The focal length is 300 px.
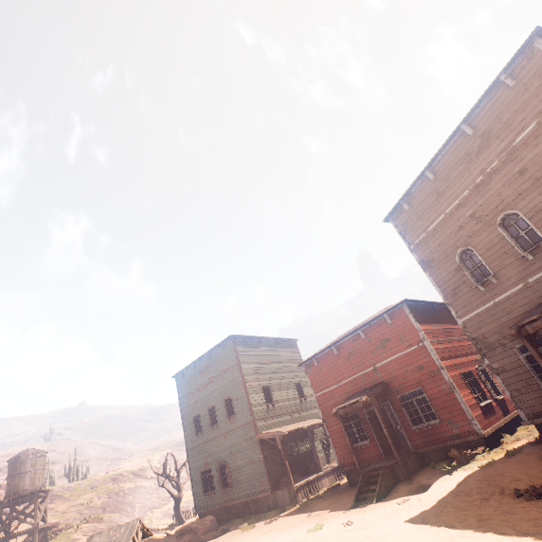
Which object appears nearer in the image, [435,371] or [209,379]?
[435,371]

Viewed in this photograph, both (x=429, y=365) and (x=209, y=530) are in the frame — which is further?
(x=209, y=530)

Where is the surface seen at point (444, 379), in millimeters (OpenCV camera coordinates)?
(7646, 4819, 13435)

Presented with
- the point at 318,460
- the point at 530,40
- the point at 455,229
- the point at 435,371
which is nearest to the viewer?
the point at 530,40

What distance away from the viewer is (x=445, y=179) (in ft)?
42.8

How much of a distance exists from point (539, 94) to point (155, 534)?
1365 inches

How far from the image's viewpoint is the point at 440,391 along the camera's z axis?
13529 mm

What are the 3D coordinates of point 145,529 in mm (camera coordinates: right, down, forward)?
(-3850, 7911, 9023)

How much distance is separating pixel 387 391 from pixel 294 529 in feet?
24.1

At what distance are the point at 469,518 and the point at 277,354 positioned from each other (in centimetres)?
1870

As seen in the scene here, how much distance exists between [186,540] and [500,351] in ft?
60.5

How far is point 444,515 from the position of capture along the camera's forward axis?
8.15 m

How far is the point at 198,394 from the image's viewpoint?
24.1 m

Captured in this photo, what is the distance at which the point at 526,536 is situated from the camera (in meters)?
5.77

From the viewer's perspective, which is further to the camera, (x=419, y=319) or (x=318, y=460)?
(x=318, y=460)

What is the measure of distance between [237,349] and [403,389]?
11.9 m

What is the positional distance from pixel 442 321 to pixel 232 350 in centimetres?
1396

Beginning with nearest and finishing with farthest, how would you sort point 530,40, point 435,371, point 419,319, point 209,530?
1. point 530,40
2. point 435,371
3. point 419,319
4. point 209,530

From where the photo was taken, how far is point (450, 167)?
12810mm

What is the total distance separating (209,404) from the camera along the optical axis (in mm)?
22992

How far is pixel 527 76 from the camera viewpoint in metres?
10.2

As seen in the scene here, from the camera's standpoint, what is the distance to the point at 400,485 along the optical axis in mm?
12193

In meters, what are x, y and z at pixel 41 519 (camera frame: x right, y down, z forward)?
(-18.26, 19.78, 23.26)
